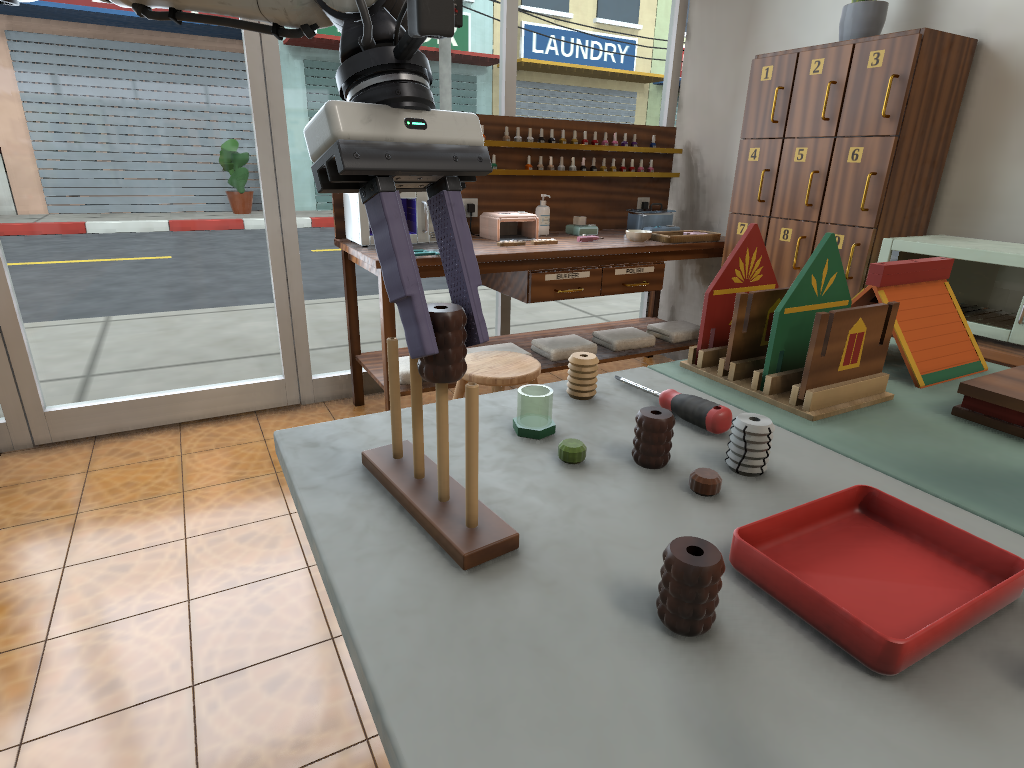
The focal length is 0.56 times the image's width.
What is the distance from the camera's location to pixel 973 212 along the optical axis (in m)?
2.091

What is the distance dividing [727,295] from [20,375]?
2530 mm

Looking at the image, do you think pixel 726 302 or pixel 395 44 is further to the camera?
pixel 726 302

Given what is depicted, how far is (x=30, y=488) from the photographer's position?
2.018 meters

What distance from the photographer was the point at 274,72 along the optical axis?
227.6 cm

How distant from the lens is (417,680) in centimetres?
35.0

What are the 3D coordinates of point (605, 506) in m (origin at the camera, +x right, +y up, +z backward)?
(0.084, -0.111, -0.533)

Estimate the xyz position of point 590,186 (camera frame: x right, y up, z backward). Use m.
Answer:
(0.402, 1.010, -3.019)

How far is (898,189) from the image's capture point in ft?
6.753

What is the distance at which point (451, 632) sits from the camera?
1.268 ft

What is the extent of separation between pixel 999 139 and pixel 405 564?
2.511 metres

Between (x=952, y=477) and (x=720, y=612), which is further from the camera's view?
(x=952, y=477)

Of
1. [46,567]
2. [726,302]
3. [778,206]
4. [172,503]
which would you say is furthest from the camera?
[778,206]

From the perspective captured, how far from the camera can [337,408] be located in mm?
2725

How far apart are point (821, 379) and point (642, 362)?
9.056 ft

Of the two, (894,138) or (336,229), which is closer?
(894,138)

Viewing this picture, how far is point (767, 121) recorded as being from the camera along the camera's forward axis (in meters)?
2.370

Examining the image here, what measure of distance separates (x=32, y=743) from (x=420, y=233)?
1.849 m

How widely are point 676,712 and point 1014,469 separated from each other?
1.735 feet

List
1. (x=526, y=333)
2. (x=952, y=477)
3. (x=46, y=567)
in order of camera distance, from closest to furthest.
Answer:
(x=952, y=477)
(x=46, y=567)
(x=526, y=333)

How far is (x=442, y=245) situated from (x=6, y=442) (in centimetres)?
260.4

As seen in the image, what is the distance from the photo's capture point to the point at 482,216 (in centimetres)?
262.9

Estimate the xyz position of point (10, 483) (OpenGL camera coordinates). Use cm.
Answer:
(-173.8, -34.5, -204.6)
